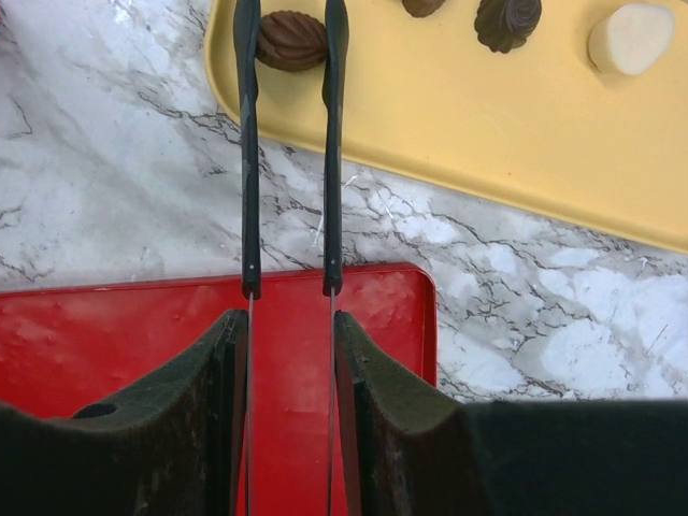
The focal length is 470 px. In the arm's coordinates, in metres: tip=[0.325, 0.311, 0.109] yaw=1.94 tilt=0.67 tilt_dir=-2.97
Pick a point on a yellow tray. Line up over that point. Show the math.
Yellow tray: pixel (619, 155)
Spot straight below the gripper: (271, 259)
Error right in the image ≈ 0.187 m
Error up in the image ≈ 0.050 m
Image right, in the arm's axes = (cos(yaw), sin(yaw)) = (cos(1.94), sin(1.94)) = (-0.361, 0.933)
Image up, in the arm's axes = (-sin(yaw), cos(yaw)) = (-0.933, -0.361)
Move = error right × image right + error up × image up = 0.187 × (-0.361, 0.933) + 0.050 × (-0.933, -0.361) = (-0.114, 0.156) m
Target = tip + move = (0.325, 0.311) + (-0.114, 0.156) = (0.211, 0.467) m
Length of the move = √((-0.114)² + 0.156²) = 0.193 m
Lined up before the move (within 0.02 m)? 0.193 ≥ 0.02, so no
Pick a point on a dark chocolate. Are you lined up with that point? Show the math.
Dark chocolate: pixel (500, 37)
Spot straight below the gripper: (271, 259)
Error right in the image ≈ 0.108 m
Error up in the image ≈ 0.104 m
Image right, in the arm's axes = (cos(yaw), sin(yaw)) = (cos(1.94), sin(1.94)) = (-0.361, 0.933)
Image up, in the arm's axes = (-sin(yaw), cos(yaw)) = (-0.933, -0.361)
Move = error right × image right + error up × image up = 0.108 × (-0.361, 0.933) + 0.104 × (-0.933, -0.361) = (-0.136, 0.063) m
Target = tip + move = (0.325, 0.311) + (-0.136, 0.063) = (0.189, 0.374) m
Length of the move = √((-0.136)² + 0.063²) = 0.150 m
Lined up (within 0.02 m)? 0.150 ≥ 0.02, so no
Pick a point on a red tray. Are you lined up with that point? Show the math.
Red tray: pixel (41, 348)
Spot straight below the gripper: (271, 259)
Error right in the image ≈ -0.115 m
Error up in the image ≈ -0.040 m
Image right, in the arm's axes = (cos(yaw), sin(yaw)) = (cos(1.94), sin(1.94)) = (-0.361, 0.933)
Image up, in the arm's axes = (-sin(yaw), cos(yaw)) = (-0.933, -0.361)
Move = error right × image right + error up × image up = -0.115 × (-0.361, 0.933) + (-0.040) × (-0.933, -0.361) = (0.079, -0.093) m
Target = tip + move = (0.325, 0.311) + (0.079, -0.093) = (0.404, 0.218) m
Length of the move = √(0.079² + (-0.093)²) = 0.122 m
Lined up (within 0.02 m)? 0.122 ≥ 0.02, so no
